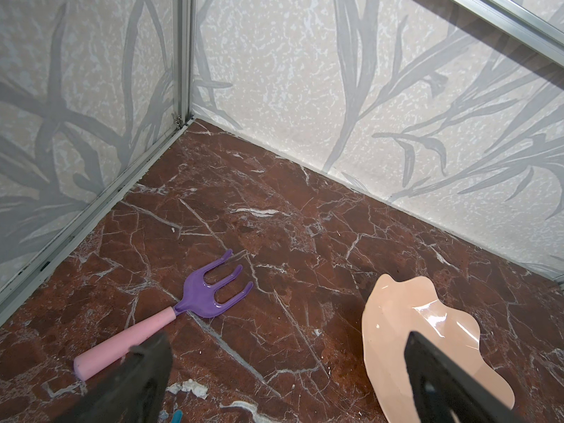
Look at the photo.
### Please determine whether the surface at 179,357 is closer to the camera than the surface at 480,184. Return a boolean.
true

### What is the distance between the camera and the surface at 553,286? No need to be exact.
0.66 metres

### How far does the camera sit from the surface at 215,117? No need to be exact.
0.61 metres

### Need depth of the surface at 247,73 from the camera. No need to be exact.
0.52 metres

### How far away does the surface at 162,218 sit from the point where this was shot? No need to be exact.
0.40 metres

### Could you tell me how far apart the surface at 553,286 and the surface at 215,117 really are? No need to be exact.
1.04 metres

